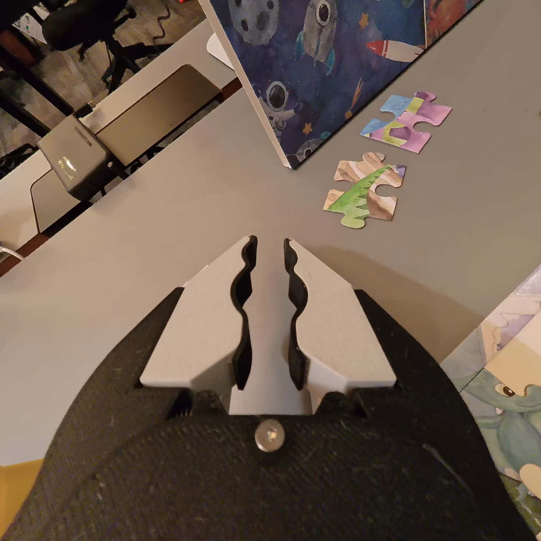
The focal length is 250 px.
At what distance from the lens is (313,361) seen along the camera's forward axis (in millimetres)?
70

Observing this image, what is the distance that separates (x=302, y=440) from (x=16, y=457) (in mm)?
255

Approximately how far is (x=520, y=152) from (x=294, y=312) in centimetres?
17.4

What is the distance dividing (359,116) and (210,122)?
149 millimetres

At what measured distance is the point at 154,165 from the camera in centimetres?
25.9

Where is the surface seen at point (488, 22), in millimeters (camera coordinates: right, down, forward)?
(176, -200, 192)

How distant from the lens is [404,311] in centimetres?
14.1

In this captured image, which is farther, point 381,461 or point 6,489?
point 6,489

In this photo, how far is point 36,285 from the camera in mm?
248

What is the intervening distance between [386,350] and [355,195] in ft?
0.44

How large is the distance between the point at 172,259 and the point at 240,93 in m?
0.19

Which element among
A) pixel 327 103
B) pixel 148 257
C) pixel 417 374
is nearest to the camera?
pixel 417 374

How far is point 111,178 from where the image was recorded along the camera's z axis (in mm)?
268

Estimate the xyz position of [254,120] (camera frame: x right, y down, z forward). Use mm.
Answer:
(-16, -146, 238)

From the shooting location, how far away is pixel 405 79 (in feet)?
0.65

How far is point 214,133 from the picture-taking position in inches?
9.78

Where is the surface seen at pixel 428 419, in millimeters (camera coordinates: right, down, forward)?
(36, 34, 57)

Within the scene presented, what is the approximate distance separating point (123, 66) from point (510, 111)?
7.224ft

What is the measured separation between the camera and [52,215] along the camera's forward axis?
11.09 inches

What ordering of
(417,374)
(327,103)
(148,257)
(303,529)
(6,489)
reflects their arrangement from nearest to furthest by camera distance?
1. (303,529)
2. (417,374)
3. (6,489)
4. (327,103)
5. (148,257)

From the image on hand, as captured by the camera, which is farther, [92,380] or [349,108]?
[349,108]

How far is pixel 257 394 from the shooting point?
151 millimetres

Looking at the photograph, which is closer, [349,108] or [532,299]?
[532,299]
